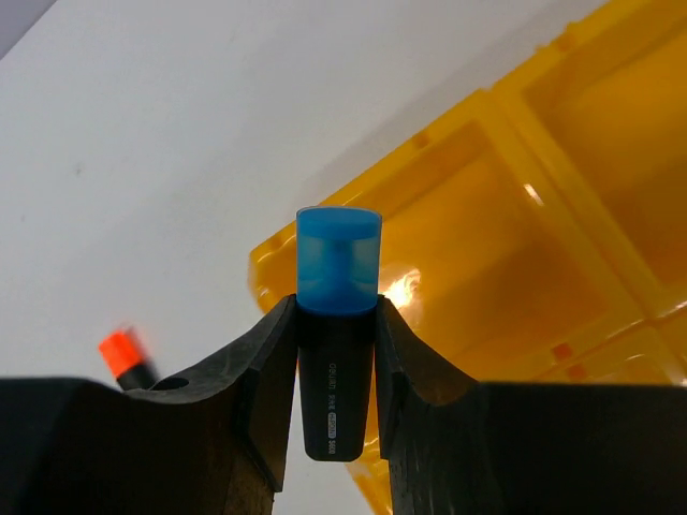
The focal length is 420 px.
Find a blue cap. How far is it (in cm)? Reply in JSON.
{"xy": [337, 238], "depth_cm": 12.2}
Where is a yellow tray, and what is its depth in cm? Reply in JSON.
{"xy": [532, 208], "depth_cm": 17.9}
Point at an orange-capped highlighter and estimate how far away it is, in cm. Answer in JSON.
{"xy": [120, 351], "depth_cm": 34.0}
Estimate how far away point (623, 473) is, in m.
0.029
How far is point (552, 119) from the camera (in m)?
0.240
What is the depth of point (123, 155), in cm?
34.9
